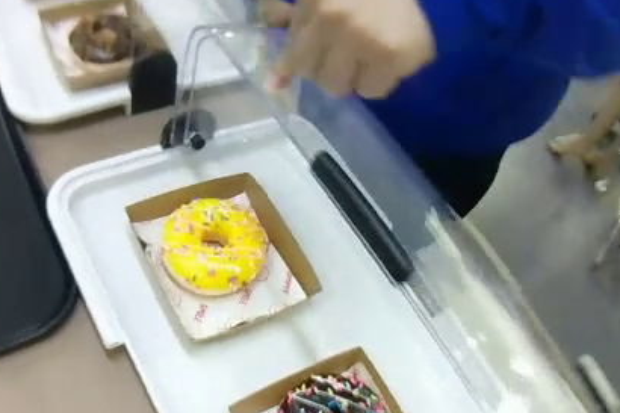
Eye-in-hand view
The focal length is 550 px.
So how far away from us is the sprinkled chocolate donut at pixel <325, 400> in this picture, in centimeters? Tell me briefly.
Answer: The depth of the sprinkled chocolate donut at pixel <325, 400> is 40.8 cm.
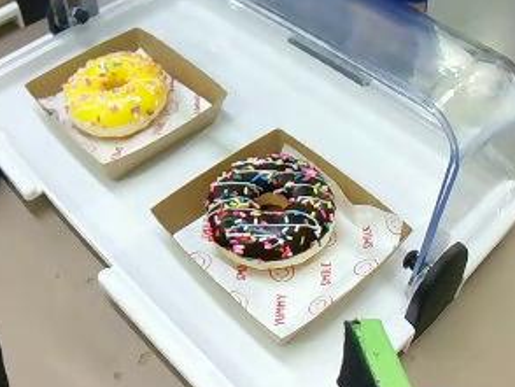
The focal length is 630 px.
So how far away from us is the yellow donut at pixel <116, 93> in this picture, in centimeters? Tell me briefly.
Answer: The depth of the yellow donut at pixel <116, 93> is 54.1 cm.
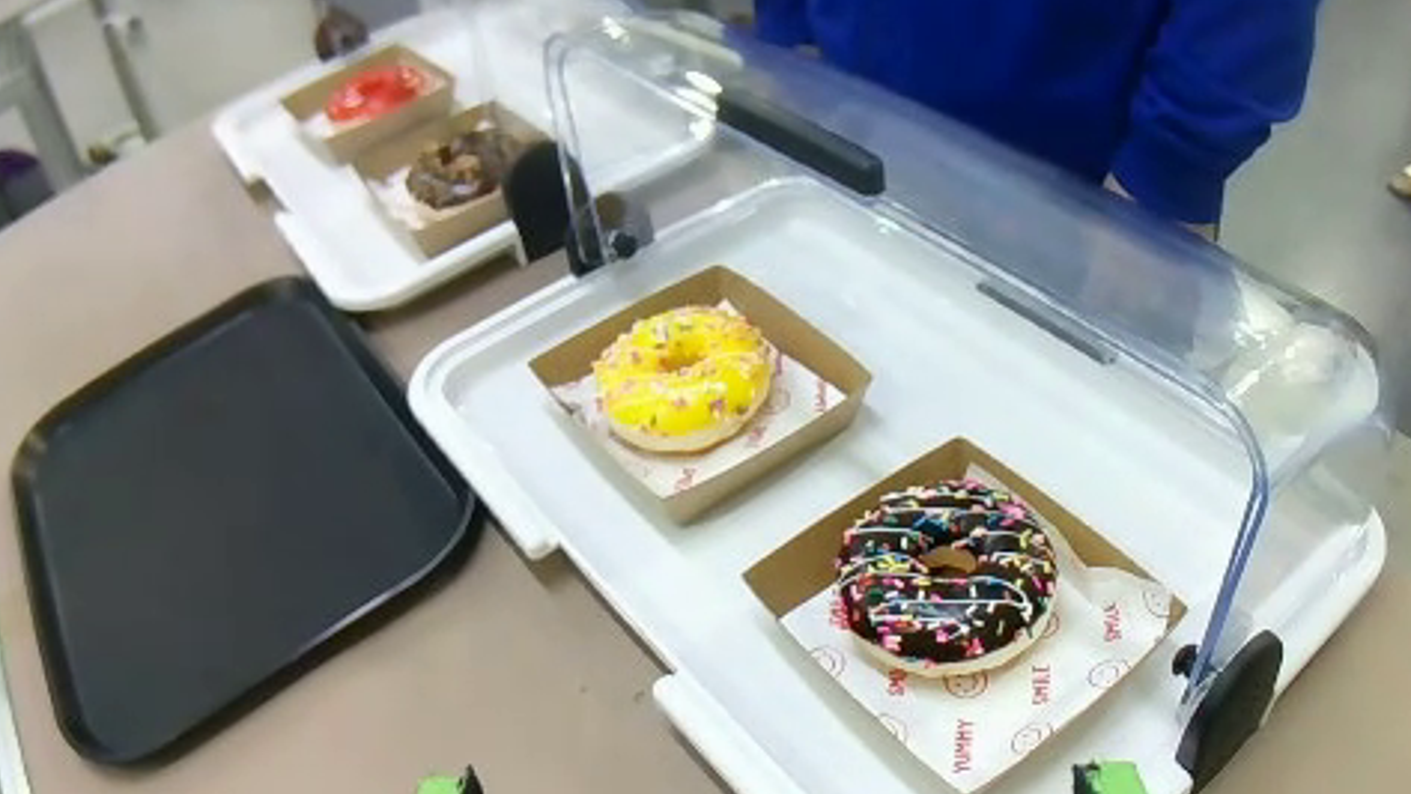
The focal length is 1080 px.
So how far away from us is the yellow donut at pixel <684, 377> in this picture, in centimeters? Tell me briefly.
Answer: The depth of the yellow donut at pixel <684, 377> is 54.1 cm.
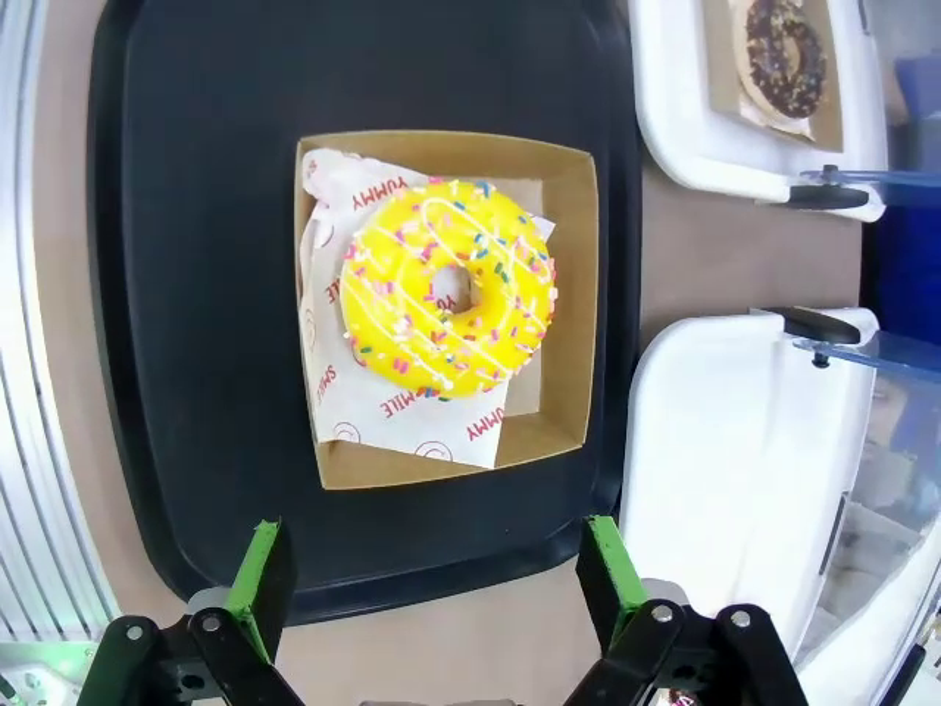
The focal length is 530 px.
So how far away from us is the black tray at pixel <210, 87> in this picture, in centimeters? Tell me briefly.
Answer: The depth of the black tray at pixel <210, 87> is 19.2 cm.
